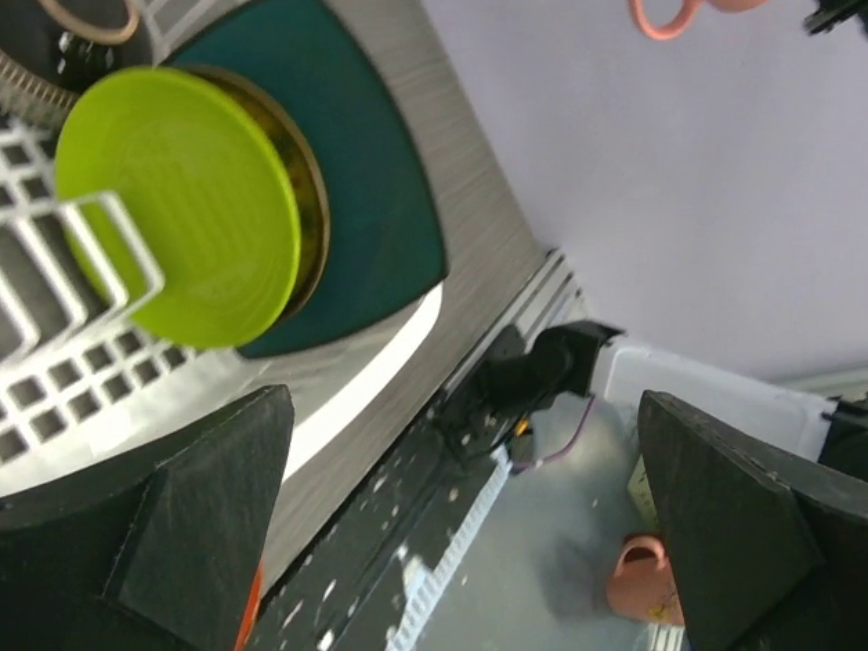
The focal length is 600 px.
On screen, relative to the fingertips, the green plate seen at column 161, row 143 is higher.
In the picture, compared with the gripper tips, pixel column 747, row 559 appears lower.
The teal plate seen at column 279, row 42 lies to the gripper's left.
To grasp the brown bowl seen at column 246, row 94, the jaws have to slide left.
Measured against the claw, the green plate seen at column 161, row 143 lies left.
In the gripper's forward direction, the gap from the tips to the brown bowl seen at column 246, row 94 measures 0.203 m.
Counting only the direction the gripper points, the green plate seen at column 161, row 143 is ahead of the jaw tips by 0.188 m.
